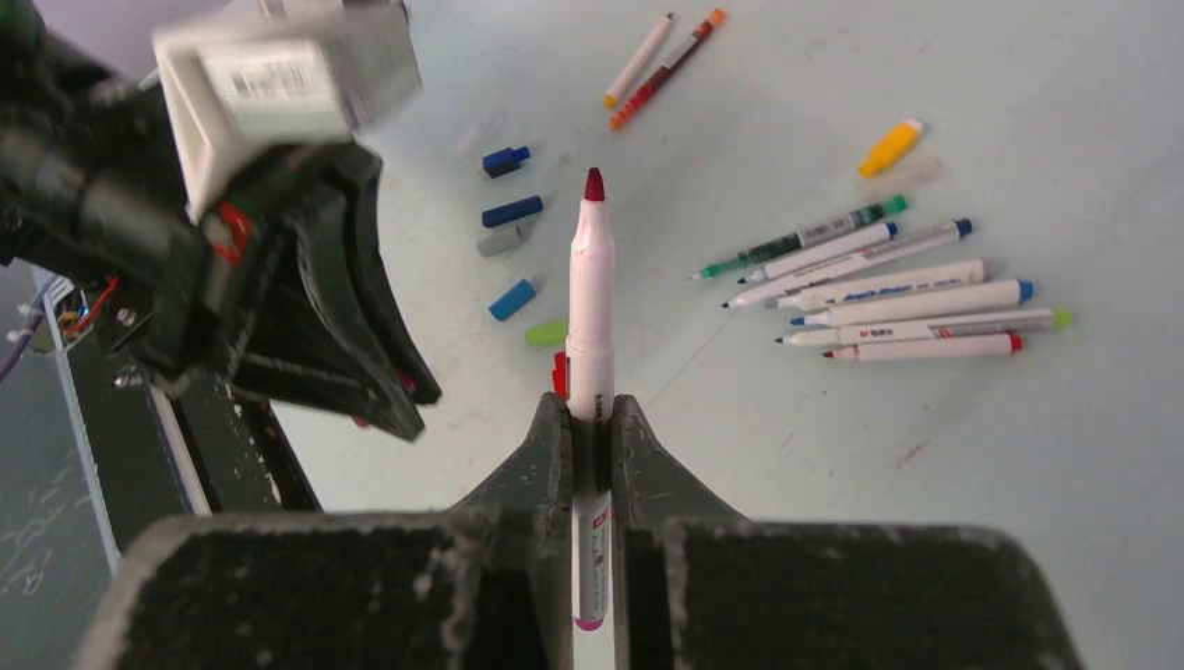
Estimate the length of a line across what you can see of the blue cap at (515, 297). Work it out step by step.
Real span ≈ 3.1 cm
Edges: (493, 316), (531, 285)
Span in pixels = √((531 − 493)² + (316 − 285)²) = 49 px
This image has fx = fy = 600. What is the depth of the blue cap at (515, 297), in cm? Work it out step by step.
Distance from the camera = focal length × real span ÷ span in pixels = 600 × 3.1 ÷ 49 = 38.0 cm
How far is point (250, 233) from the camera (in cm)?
17.9
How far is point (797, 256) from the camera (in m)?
0.33
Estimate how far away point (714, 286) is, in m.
0.35
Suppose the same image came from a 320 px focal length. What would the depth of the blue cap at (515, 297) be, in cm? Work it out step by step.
Distance from the camera = focal length × real span ÷ span in pixels = 320 × 3.1 ÷ 49 = 20.2 cm
